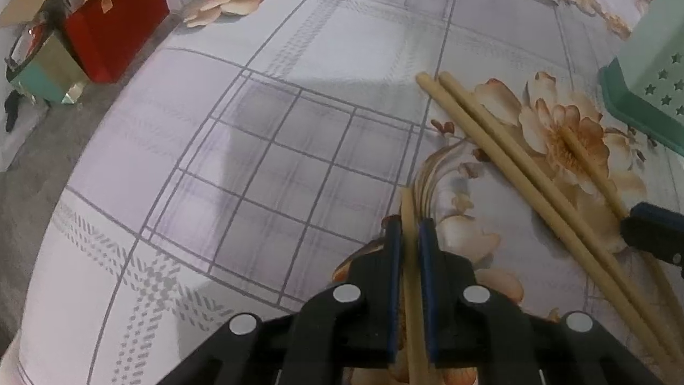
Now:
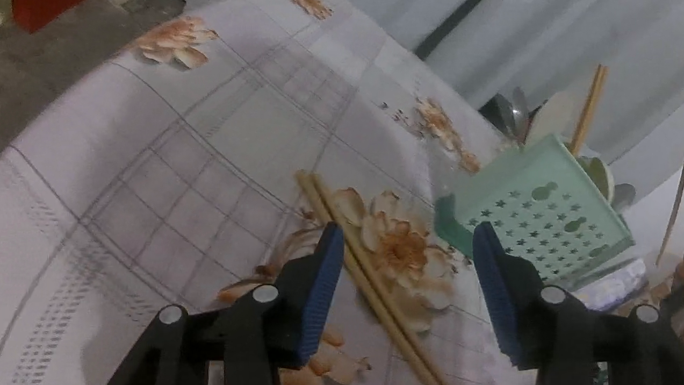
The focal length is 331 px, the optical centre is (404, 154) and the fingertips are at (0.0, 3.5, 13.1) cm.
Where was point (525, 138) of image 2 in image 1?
out of view
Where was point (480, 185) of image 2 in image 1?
[648, 39]
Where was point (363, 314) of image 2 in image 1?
[546, 245]
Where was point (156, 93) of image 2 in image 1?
[208, 56]
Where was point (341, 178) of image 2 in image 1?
[476, 71]
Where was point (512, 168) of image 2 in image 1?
[679, 8]
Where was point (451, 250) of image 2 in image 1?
[632, 132]
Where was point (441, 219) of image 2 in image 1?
[611, 94]
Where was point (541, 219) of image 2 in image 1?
out of view
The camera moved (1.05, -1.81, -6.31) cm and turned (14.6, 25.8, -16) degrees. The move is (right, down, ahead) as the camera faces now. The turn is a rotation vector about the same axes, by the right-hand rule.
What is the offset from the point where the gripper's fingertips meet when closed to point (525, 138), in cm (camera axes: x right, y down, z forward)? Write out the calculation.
Match in image 1: out of view, so can't triangulate
Depth by eye: about 28.8 cm
Right of the camera: about 11.1 cm
Down from the camera: about -1.4 cm
Offset = (right, down, depth) - fingertips = (11.1, -1.4, 28.8) - (0.0, 3.5, 13.1) = (11.1, -4.9, 15.7) cm
Would the fingertips close on that exact spot? no
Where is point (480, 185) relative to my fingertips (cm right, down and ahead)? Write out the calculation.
Match in image 1: (648, 39)
Lens distortion: too large to triangulate
Depth by eye: about 30.9 cm
Right of the camera = (x - centre x) * depth / focal length = (480 - 404) * 30.9 / 331 = 7.1 cm
Down from the camera = (y - centre y) * depth / focal length = (185 - 154) * 30.9 / 331 = 2.9 cm
Offset = (right, down, depth) - fingertips = (7.1, 2.9, 30.9) - (0.0, 3.5, 13.1) = (7.1, -0.6, 17.8) cm
Would the fingertips close on that exact spot? no
